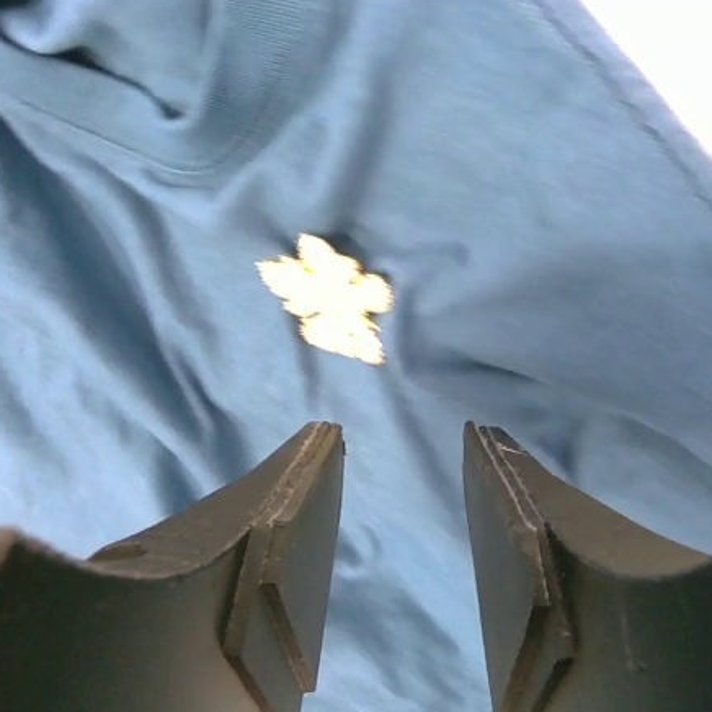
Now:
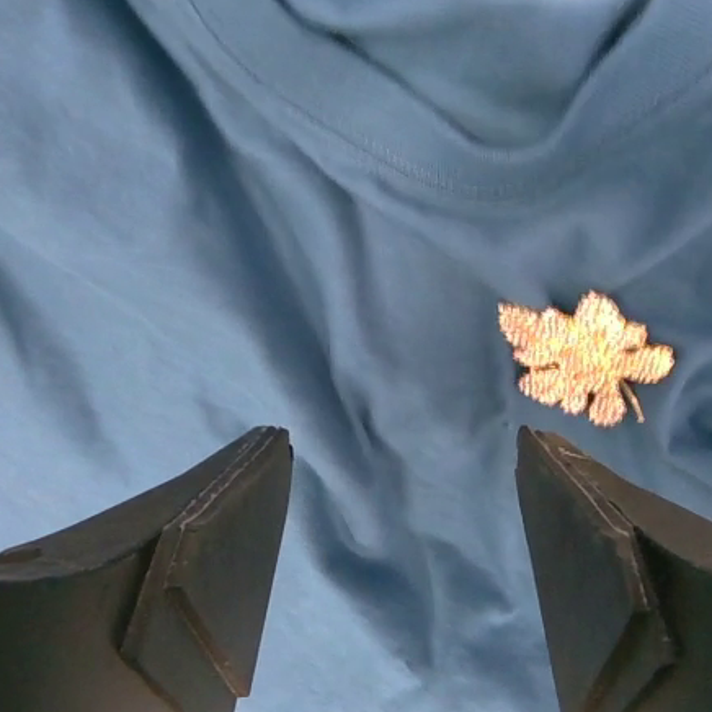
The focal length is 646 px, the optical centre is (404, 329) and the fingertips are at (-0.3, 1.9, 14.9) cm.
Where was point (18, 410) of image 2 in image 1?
out of view
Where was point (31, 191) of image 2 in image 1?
out of view
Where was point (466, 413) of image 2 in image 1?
[269, 369]
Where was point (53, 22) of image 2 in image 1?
out of view
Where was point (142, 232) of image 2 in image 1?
out of view
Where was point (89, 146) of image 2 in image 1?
out of view
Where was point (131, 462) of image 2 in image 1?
[63, 452]
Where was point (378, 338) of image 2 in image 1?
[189, 311]
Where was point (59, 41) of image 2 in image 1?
out of view
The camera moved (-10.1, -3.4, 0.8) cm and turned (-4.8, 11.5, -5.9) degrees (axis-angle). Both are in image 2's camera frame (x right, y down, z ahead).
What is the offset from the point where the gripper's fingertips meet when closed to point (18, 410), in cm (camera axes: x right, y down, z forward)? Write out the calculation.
Match in image 1: out of view, so can't triangulate
Depth by eye ≈ 21.6 cm
Right of the camera ≈ -13.1 cm
Down from the camera ≈ 2.8 cm
Offset = (right, down, depth) − fingertips = (-13.1, 2.8, 21.6) − (-0.3, 1.9, 14.9) = (-12.8, 0.9, 6.7) cm
Between the fingers? no
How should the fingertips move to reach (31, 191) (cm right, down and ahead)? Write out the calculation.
Match in image 1: out of view, so can't triangulate
Depth by eye ≈ 15.2 cm
Right of the camera = (x − centre x) × depth / focal length = (31 − 404) × 15.2 / 646 = -8.8 cm
Down from the camera = (y − centre y) × depth / focal length = (191 − 329) × 15.2 / 646 = -3.2 cm
Offset = (right, down, depth) − fingertips = (-8.8, -3.2, 15.2) − (-0.3, 1.9, 14.9) = (-8.5, -5.1, 0.3) cm
Between the fingers? no
